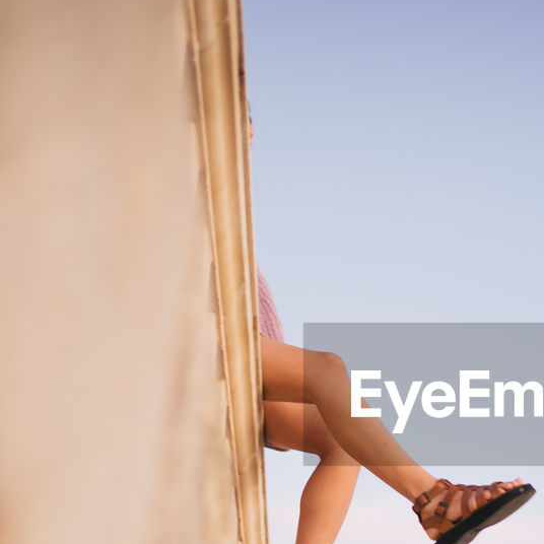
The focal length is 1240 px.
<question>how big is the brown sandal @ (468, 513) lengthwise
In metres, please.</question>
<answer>0.24m</answer>
